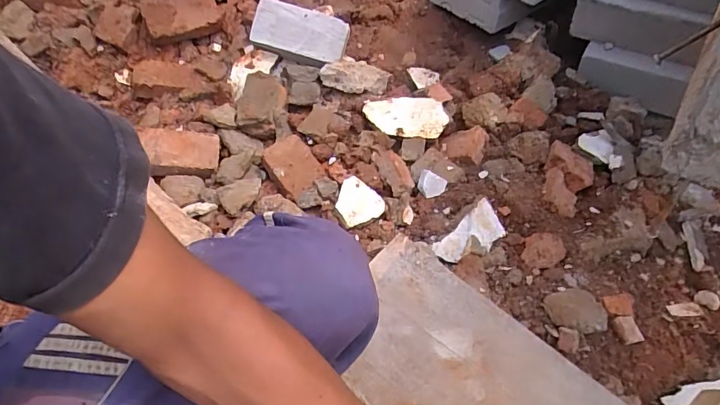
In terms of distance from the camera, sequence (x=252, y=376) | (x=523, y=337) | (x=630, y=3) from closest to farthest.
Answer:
1. (x=252, y=376)
2. (x=523, y=337)
3. (x=630, y=3)

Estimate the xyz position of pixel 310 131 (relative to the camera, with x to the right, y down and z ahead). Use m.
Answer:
(-0.101, -0.145, 0.914)

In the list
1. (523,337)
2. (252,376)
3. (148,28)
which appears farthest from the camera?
(148,28)

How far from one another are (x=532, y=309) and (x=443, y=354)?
228 mm

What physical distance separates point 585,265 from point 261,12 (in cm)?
81.9

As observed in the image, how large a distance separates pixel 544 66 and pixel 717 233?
1.507 feet

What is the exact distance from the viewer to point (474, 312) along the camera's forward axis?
24.51 inches

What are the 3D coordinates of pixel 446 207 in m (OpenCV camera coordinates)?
(0.157, 0.009, 0.815)

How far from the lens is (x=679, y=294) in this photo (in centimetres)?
76.0

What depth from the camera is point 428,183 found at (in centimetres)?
81.5

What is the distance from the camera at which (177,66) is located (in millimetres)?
1016

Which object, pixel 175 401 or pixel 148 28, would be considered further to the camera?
pixel 148 28

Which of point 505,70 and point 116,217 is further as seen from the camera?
point 505,70

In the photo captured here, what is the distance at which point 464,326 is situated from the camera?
0.612m

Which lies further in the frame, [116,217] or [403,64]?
[403,64]

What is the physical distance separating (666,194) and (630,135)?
0.450ft

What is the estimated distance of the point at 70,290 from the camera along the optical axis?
21.8 centimetres

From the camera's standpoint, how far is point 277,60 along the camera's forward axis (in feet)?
3.308

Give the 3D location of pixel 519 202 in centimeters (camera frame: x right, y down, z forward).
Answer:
(28.8, -0.1, 80.8)

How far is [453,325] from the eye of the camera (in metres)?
0.611

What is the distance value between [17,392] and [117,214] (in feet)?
0.710

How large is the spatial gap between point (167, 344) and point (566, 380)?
0.522 metres

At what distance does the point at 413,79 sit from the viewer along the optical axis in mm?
1007
